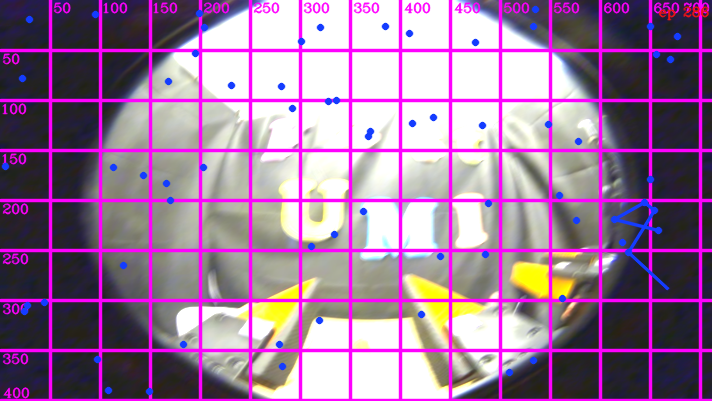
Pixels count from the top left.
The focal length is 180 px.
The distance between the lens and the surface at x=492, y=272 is 578 mm.
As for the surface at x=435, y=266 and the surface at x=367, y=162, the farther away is the surface at x=367, y=162.
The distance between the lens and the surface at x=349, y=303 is 779 mm.
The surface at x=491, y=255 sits 647 mm from the camera.
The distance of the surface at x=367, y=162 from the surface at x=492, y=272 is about 911 mm.
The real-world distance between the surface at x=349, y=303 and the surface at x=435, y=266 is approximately 490 mm.
